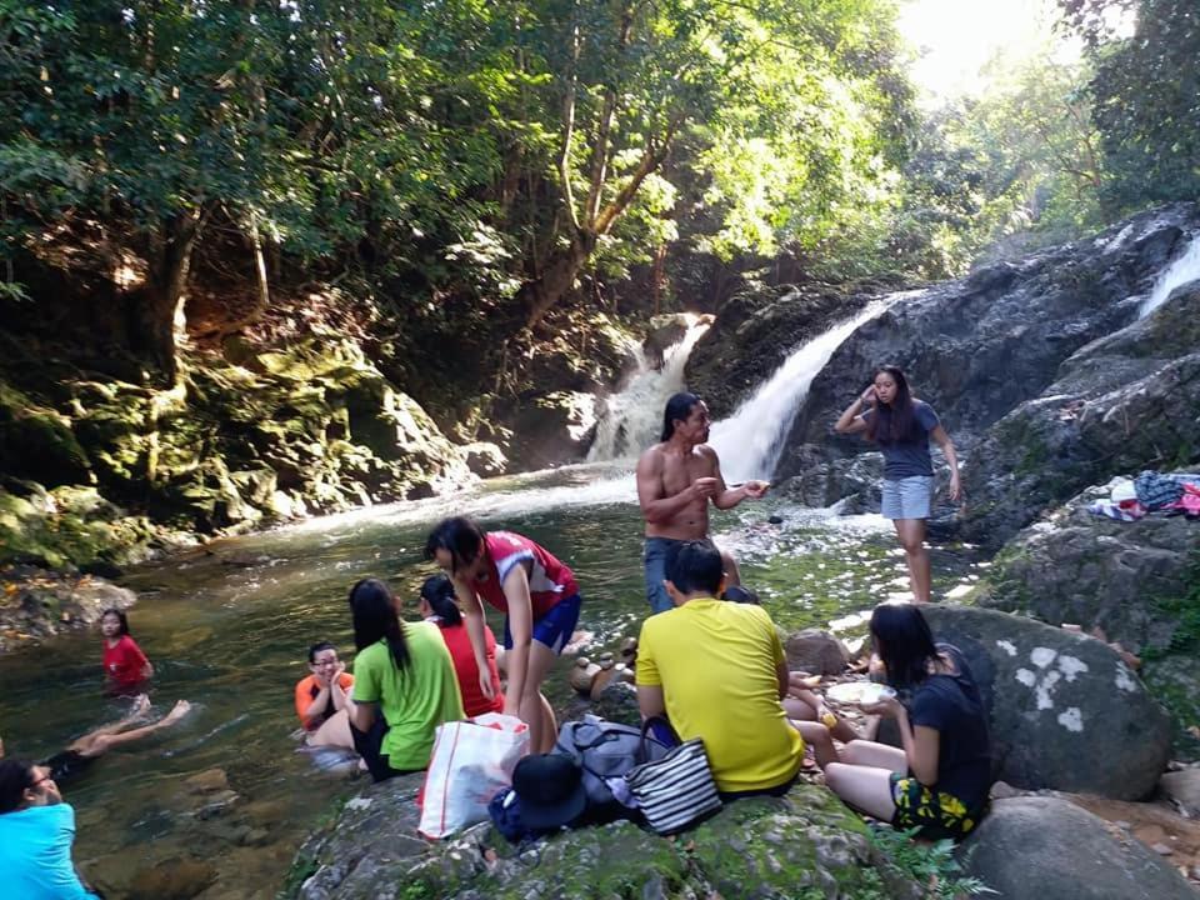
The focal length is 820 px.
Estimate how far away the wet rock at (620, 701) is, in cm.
493.4
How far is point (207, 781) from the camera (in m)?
5.188
